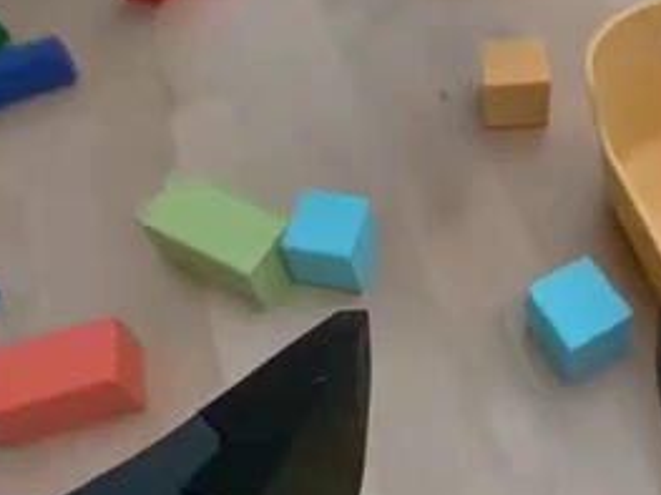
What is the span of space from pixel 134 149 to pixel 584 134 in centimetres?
22.0

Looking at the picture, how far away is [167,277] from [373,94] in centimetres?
13.4

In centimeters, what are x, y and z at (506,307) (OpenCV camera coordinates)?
(7.3, 2.5, 33.1)

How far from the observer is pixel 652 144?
1.135 ft

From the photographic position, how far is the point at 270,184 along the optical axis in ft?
1.280

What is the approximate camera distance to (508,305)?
33.2cm

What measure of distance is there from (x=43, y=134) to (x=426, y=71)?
0.649 feet

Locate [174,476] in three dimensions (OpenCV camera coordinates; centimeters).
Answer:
(-1.2, 1.8, 6.7)

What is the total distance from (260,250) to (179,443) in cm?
26.3

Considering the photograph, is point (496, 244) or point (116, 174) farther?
point (116, 174)

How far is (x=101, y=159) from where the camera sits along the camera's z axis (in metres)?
0.418

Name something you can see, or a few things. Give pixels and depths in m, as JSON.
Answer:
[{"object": "teal cube", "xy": [579, 315], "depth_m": 0.290}]

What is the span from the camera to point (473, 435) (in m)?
0.307

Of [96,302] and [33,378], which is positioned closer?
[33,378]

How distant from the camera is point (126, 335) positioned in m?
0.340

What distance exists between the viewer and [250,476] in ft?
0.217

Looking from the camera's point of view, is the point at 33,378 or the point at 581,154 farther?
the point at 581,154

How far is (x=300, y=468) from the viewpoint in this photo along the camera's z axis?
0.075 m
